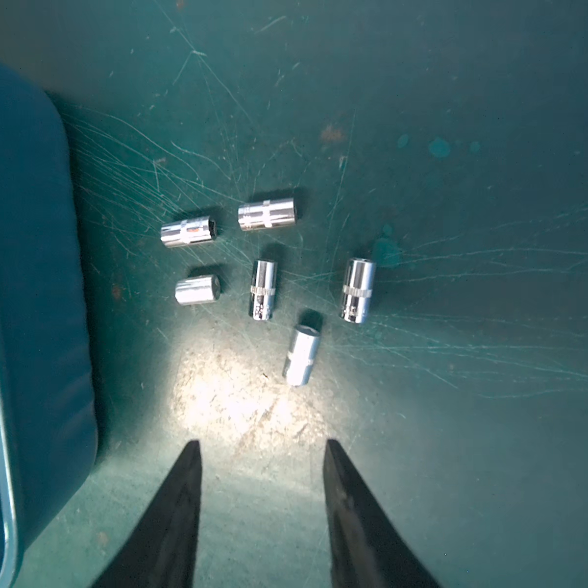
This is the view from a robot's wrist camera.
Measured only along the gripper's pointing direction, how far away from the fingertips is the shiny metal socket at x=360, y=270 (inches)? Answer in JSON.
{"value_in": 2.7}
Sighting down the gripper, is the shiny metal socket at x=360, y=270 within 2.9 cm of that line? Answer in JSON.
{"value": false}
